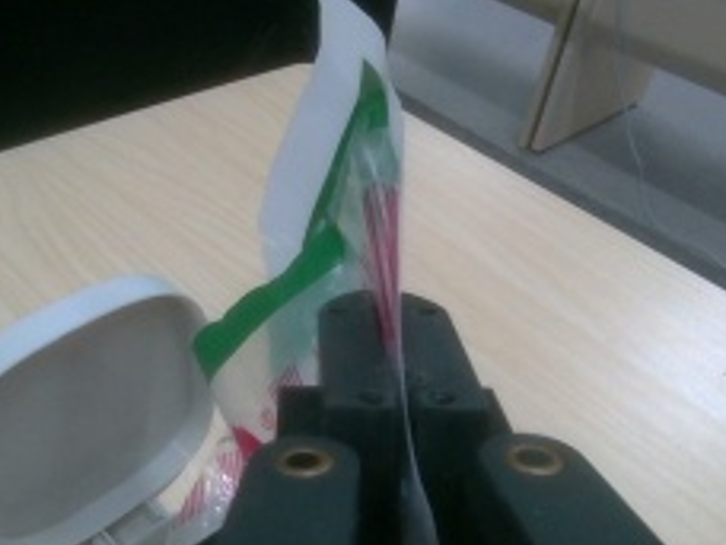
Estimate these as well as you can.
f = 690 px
(1) So how far away from us is the spot at pixel (571,543) in this picture?
Solution: 0.058 m.
(2) Estimate how far from the lens the spot at pixel (654,435) is.
Solution: 0.388 m.
(3) The spot at pixel (571,543) from the spot at pixel (93,186), distance?
Solution: 0.486 m.
(4) From where this photo was taken, how far away is the spot at pixel (116,132)?
Solution: 0.546 m.
(5) Can you see whether the spot at pixel (409,27) or the spot at pixel (93,186) is farther from the camera?
Solution: The spot at pixel (409,27).
(6) How much distance separates the camera from the spot at pixel (428,406)?
Solution: 0.079 m.
(7) Calculate the distance from the spot at pixel (46,167) to the spot at pixel (116,132).
Solution: 0.070 m.
(8) Checking: how far is the spot at pixel (46,167) from my camera right now?
Solution: 0.497 m.
